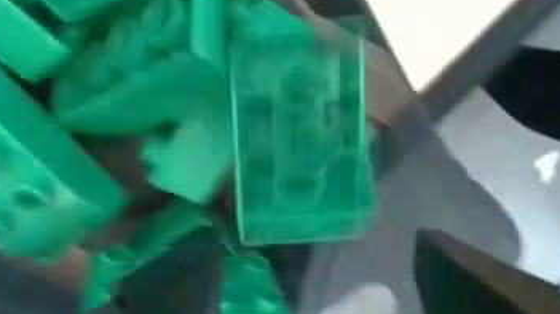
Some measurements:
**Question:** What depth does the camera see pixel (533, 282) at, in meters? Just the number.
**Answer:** 0.078

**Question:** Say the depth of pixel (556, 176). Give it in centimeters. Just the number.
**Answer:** 130.8

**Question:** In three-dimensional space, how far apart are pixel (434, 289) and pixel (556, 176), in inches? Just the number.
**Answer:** 54.6

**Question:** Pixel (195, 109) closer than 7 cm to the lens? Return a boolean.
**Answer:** False

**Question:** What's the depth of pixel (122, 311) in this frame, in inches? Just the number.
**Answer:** 2.6

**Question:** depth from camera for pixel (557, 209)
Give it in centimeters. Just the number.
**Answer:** 137.2

